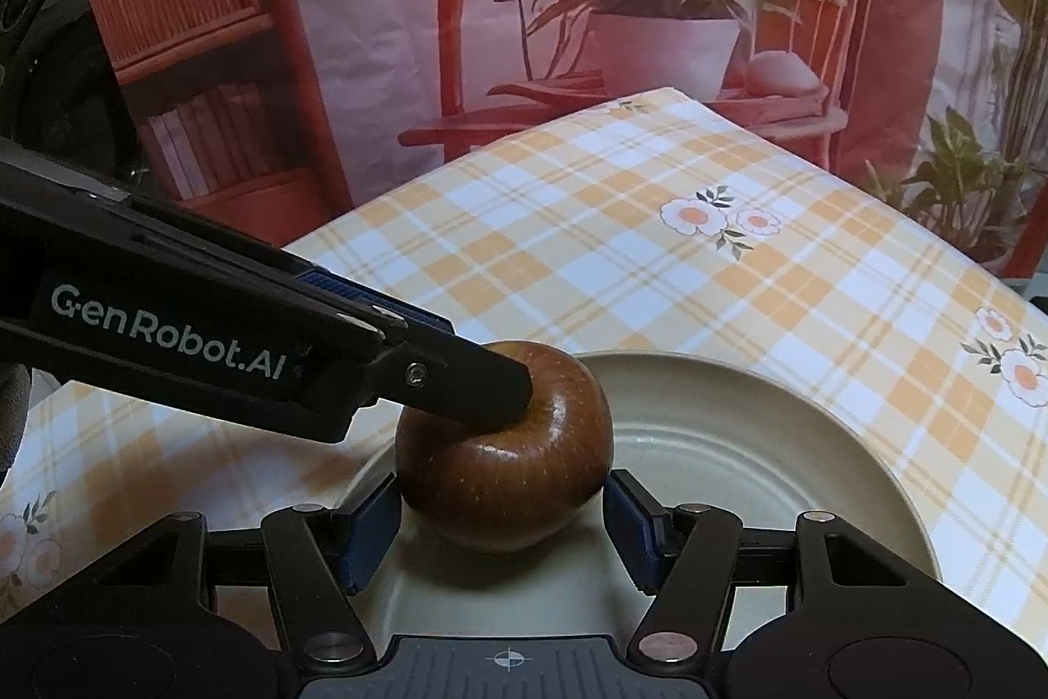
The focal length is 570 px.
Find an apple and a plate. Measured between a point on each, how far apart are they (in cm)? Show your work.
Apple: at (505, 490), depth ≈ 12.9 cm
Plate: at (703, 432), depth ≈ 19.4 cm
Difference in the image plane ≈ 7.2 cm
Depth difference = 19.4 - 12.9 = 6.5 cm
Distance = sqrt(difference in the image plane^2 + depth difference^2) = sqrt(7.2^2 + 6.5^2) = 9.7 cm
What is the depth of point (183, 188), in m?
0.516
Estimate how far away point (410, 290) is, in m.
0.284
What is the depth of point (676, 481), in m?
0.187
